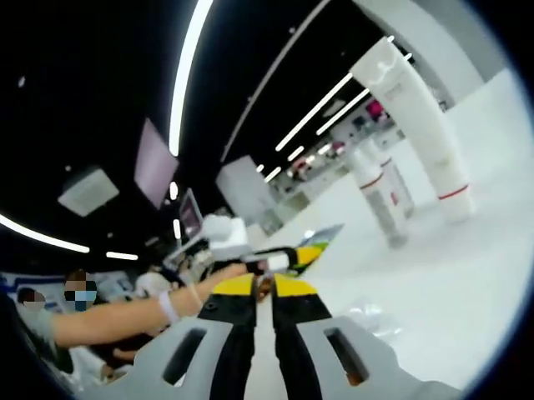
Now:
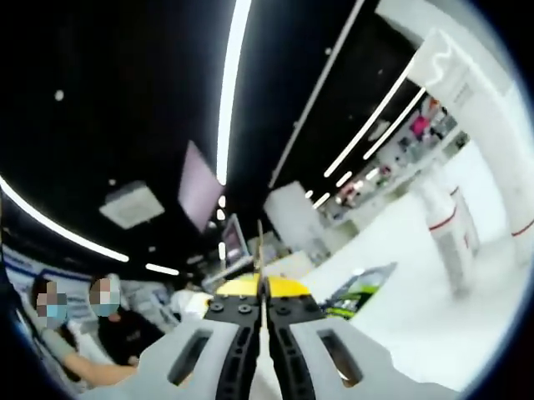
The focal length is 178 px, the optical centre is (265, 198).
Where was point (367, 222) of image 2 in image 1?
[317, 194]
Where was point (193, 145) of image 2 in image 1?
[149, 123]
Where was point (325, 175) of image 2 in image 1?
[277, 149]
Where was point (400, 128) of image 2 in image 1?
[355, 108]
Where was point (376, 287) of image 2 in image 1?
[325, 245]
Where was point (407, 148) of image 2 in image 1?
[362, 127]
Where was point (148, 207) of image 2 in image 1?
[104, 191]
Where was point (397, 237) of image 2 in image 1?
[344, 206]
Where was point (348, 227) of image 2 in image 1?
[299, 200]
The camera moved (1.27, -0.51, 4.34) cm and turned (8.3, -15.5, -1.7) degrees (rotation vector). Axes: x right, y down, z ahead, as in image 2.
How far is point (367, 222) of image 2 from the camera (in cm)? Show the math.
Match in image 1: (317, 194)
Lens distortion: too large to triangulate
Depth by eye ≈ 238.3 cm
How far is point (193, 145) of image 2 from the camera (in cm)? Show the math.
Match in image 1: (149, 123)
Lens distortion: too large to triangulate
Depth by eye ≈ 90.3 cm
